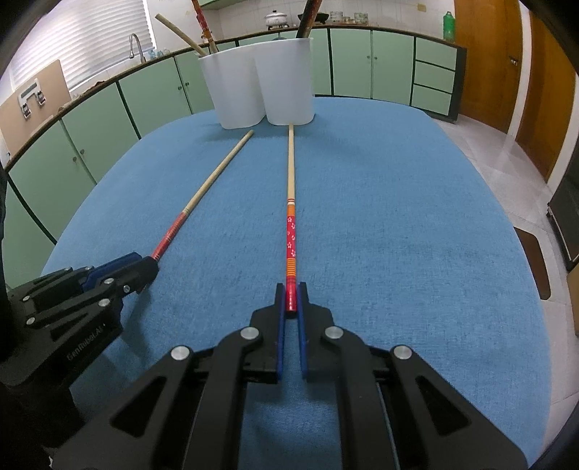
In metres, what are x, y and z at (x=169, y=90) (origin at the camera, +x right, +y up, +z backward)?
(-0.855, 1.029, -1.139)

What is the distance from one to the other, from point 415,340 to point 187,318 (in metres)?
0.135

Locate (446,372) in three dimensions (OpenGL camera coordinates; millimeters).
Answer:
(85, -74, -80)

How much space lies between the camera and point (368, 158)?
20.5cm

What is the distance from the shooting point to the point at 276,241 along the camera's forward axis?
151 millimetres

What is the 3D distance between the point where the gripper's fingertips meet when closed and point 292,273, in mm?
15

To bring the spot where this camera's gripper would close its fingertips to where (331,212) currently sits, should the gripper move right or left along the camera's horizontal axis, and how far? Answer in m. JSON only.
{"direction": "right", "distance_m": 0.030}

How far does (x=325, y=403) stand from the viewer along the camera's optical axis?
0.085 metres

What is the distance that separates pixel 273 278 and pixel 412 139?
243 mm

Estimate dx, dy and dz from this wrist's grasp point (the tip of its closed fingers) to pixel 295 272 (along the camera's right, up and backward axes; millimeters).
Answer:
(2, 15, -6)

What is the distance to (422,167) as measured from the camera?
19.0 centimetres

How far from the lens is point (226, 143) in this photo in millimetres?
262

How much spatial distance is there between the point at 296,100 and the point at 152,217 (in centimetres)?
21.7

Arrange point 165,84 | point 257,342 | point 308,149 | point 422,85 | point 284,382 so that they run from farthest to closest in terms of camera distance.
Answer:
point 422,85
point 165,84
point 308,149
point 284,382
point 257,342

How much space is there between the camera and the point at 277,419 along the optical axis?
81mm

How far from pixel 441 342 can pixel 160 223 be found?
23.4cm

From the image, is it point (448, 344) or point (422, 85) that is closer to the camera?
point (448, 344)

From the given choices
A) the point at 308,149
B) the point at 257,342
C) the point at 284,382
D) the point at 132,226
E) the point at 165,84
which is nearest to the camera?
the point at 257,342

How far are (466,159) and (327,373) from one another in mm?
286

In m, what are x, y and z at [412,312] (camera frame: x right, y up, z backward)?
(0.070, -0.043, -0.107)

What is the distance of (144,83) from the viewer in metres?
0.947

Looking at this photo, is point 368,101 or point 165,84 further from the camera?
point 165,84

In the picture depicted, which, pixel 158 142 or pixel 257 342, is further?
pixel 158 142

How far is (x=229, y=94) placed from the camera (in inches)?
9.68

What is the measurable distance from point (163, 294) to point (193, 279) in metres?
0.026

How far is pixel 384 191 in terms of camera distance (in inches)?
6.78

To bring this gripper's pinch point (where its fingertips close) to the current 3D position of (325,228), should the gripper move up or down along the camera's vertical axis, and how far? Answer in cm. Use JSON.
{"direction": "up", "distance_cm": 4.2}
